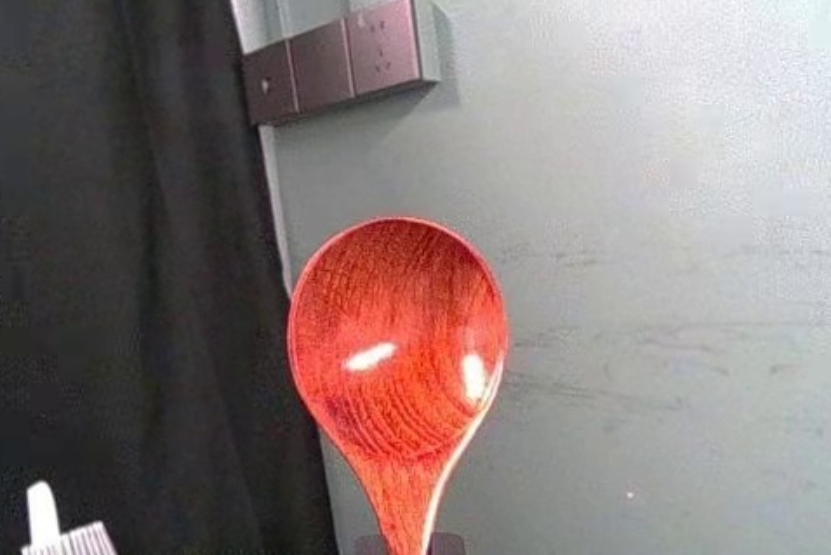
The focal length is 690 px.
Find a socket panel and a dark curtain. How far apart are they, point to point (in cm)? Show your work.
Socket panel: pixel (338, 61), depth ≈ 74.8 cm
Dark curtain: pixel (18, 230), depth ≈ 76.5 cm
Gap in the image plane ≈ 40.4 cm
Depth gap = 76.5 - 74.8 = 1.7 cm
Straight-line distance = sqrt(gap in the image plane^2 + depth gap^2) = sqrt(40.4^2 + 1.7^2) = 40.4 cm
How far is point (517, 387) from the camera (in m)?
0.738
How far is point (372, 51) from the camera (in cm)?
71.6
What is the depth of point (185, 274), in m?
0.871
